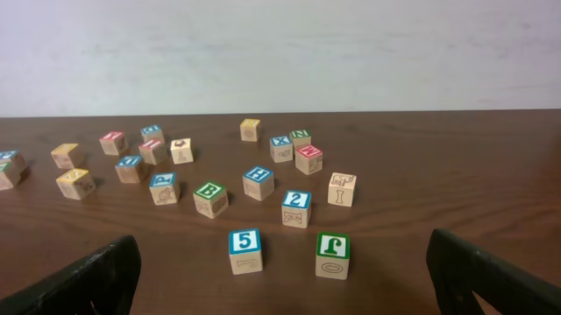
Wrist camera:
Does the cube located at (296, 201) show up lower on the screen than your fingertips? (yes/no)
no
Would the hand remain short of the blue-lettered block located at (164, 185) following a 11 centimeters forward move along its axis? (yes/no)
yes
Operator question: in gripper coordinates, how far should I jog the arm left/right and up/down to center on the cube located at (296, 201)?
right: 2.0 centimeters / down: 10.9 centimeters
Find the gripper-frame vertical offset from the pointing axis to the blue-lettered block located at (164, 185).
down: 11.2 centimeters
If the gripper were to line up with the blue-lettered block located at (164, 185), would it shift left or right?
left
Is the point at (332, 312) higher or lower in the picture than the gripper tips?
lower
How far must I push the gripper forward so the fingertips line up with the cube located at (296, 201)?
19.8 centimeters
